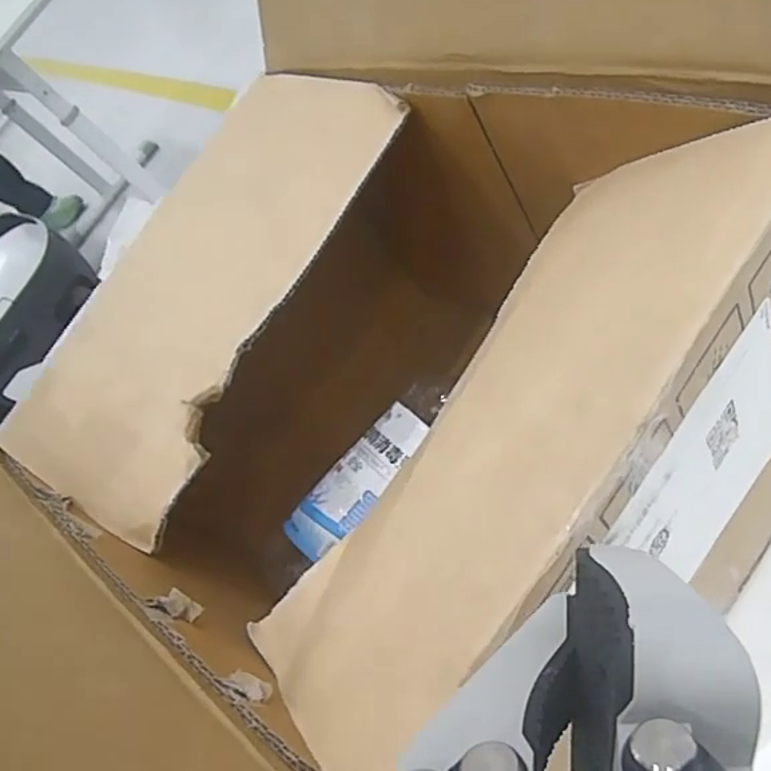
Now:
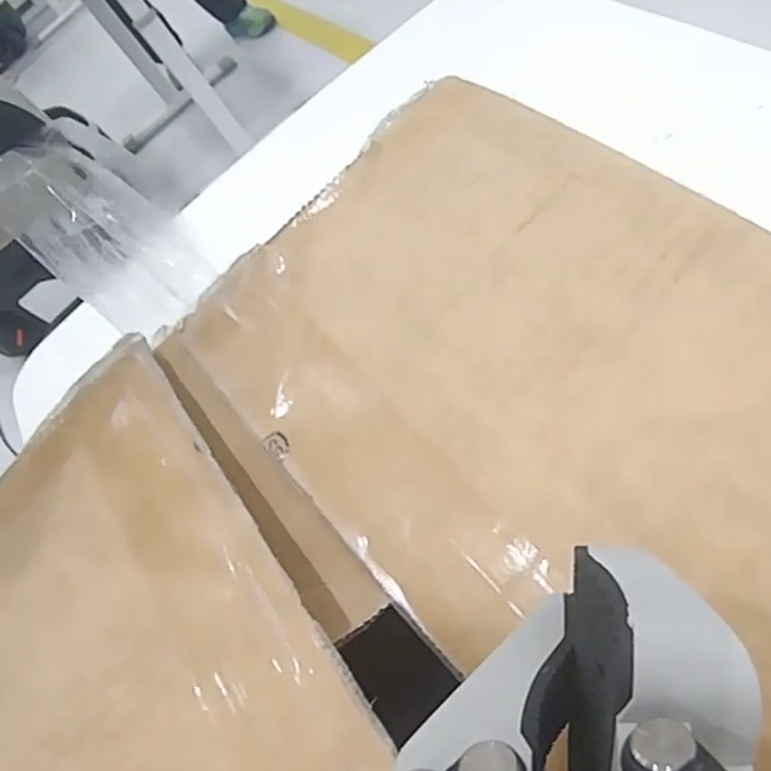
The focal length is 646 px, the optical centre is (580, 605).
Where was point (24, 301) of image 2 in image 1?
[8, 389]
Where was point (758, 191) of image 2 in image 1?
hidden
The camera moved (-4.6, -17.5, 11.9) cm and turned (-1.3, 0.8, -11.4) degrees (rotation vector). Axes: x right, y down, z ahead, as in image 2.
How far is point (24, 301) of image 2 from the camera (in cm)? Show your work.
Match in image 1: (8, 389)
Lens distortion: too large to triangulate
Depth by eye ≈ 165.7 cm
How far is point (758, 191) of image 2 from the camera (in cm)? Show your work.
Match in image 1: hidden, so can't triangulate
Depth by eye ≈ 35.3 cm
